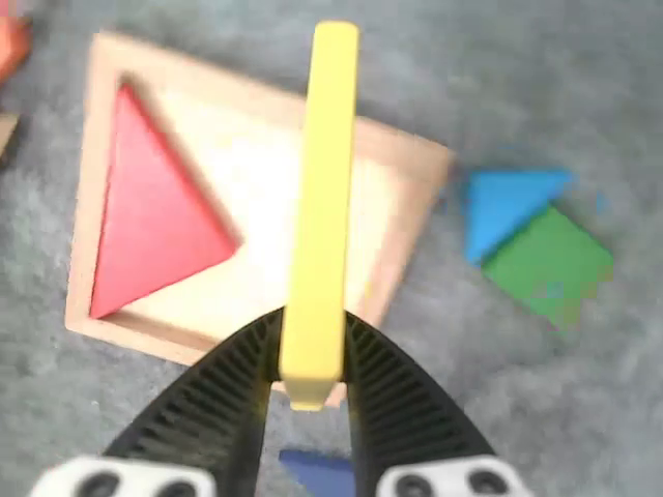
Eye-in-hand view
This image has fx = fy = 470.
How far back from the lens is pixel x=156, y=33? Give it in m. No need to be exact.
0.16 m
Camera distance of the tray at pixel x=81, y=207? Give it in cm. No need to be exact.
17 cm
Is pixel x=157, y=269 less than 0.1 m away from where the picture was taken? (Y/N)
N
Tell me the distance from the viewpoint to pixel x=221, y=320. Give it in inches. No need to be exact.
8 in
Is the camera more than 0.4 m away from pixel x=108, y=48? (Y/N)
N
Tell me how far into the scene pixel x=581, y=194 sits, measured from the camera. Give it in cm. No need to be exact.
18 cm
